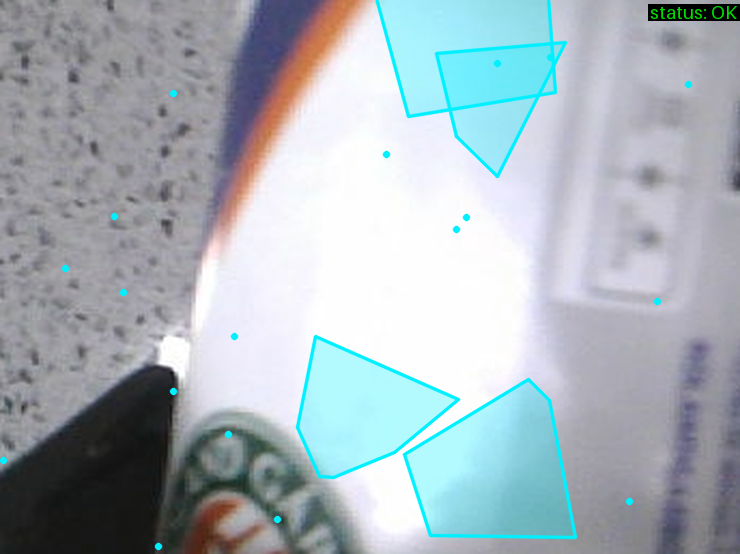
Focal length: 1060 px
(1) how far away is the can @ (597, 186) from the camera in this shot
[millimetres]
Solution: About 75mm.
